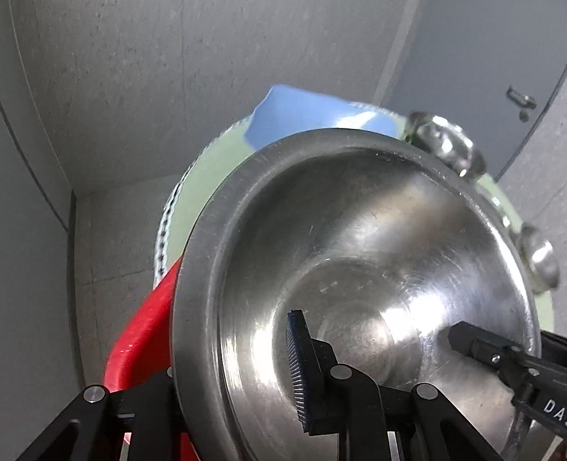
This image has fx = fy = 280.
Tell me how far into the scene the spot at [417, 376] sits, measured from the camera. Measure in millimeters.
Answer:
It's about 175 mm away.
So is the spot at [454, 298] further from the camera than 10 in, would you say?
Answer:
no
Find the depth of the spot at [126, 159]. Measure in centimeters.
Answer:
Roughly 125.8 cm from the viewpoint.
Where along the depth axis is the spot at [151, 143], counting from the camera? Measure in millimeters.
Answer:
Its depth is about 1275 mm.
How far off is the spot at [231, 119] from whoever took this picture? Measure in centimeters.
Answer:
I'd say 143.8 cm.
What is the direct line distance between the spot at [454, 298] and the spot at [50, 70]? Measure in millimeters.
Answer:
Estimated: 1321 mm.
